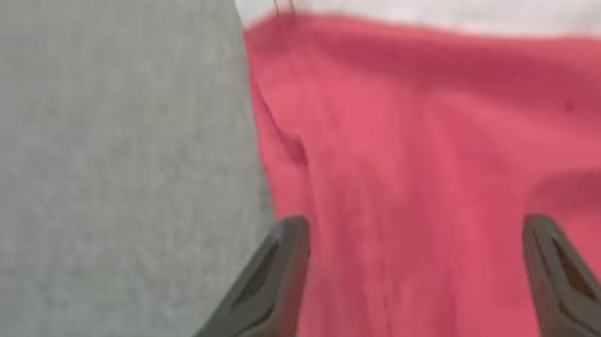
For this image, determine the depth of point (362,199). I need it in centimeters. Reply in plain English.
Answer:
Approximately 13.7 centimetres.
What's the distance to point (340,39) from the camera position (centimeters)? Reply in plain English.
Answer:
The camera is 17.9 centimetres from point (340,39).
How far from the camera would you say point (301,9) is (centimeters)? Reply in plain English.
Answer:
Roughly 18.2 centimetres from the viewpoint.
If I'm looking through this camera, how far away is point (13,61) (centimeters)? Reply in plain English.
Answer:
It's 18.9 centimetres away.
What's the distance to point (437,71) from the camera position (centimeters)? Reply in plain English.
Answer:
It's roughly 17.4 centimetres from the lens.
Estimate the distance that separates point (437,71) and point (499,86). I need it in centimeters. Reply in plain English.
Answer:
Roughly 2.2 centimetres in a straight line.
What distance separates point (293,145) from the camera (centimeters)? Reply in plain English.
Answer:
Its depth is about 15.8 centimetres.
